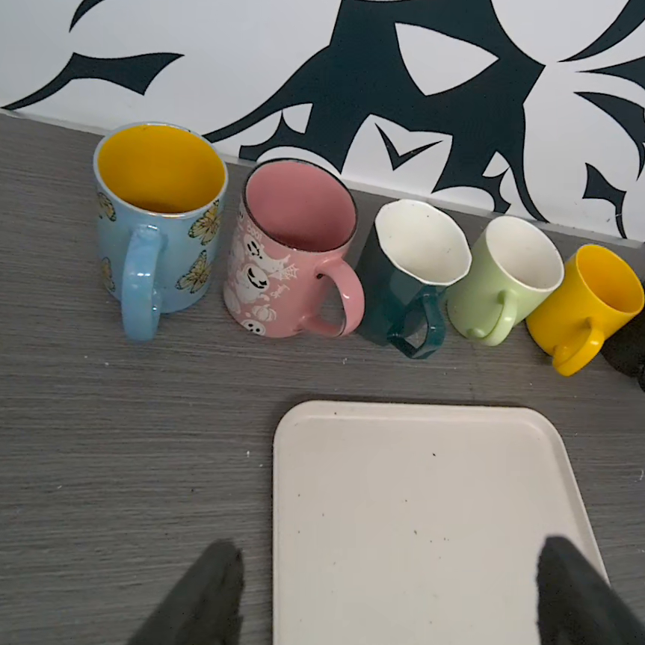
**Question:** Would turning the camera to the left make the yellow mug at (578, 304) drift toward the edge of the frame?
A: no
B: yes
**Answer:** B

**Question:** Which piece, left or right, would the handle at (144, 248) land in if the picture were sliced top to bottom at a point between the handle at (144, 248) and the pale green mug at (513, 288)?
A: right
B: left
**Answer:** B

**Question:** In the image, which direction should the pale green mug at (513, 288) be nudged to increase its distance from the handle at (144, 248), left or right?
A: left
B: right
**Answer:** B

